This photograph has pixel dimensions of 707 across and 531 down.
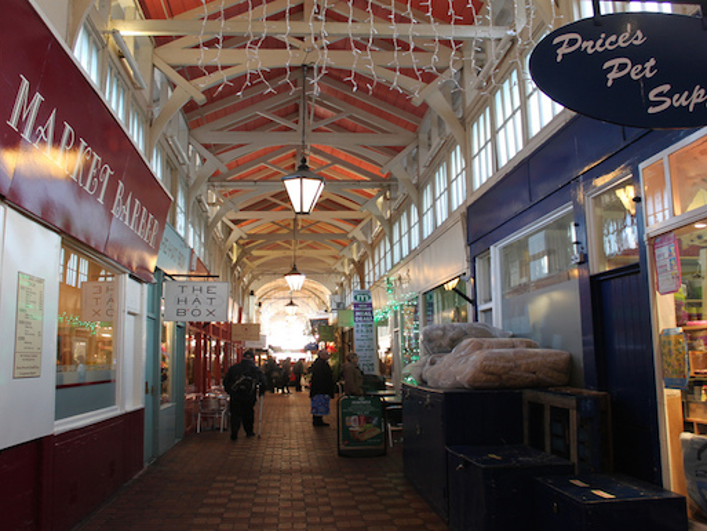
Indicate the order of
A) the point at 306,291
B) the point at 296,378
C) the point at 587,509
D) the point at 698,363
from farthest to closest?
the point at 306,291 → the point at 296,378 → the point at 698,363 → the point at 587,509

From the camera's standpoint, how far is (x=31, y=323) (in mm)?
4680

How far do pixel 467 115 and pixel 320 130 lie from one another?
5.74 meters

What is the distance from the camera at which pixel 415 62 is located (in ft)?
29.4

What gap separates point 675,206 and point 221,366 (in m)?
17.5

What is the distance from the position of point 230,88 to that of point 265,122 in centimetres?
245

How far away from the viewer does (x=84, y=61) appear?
6639mm

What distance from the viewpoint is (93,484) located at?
6026 mm

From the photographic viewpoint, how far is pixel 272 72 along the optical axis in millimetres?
12131

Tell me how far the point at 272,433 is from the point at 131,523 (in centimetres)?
637

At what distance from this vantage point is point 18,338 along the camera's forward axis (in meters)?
4.47

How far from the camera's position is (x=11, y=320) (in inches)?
172

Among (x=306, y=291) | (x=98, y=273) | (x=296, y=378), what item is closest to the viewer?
(x=98, y=273)

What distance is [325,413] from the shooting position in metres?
12.9

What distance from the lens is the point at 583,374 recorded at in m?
5.93

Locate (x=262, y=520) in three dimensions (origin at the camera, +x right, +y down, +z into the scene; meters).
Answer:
(-0.79, 2.21, 5.74)

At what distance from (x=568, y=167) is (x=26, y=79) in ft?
15.1

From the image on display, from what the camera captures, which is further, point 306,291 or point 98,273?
point 306,291

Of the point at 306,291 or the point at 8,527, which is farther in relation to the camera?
the point at 306,291

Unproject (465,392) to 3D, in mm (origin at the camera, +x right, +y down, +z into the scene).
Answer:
(956, 1085, 5628)

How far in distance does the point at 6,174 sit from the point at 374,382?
10.3m

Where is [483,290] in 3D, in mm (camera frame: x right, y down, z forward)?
(1827, 349, 9265)

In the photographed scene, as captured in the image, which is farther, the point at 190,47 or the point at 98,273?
the point at 190,47
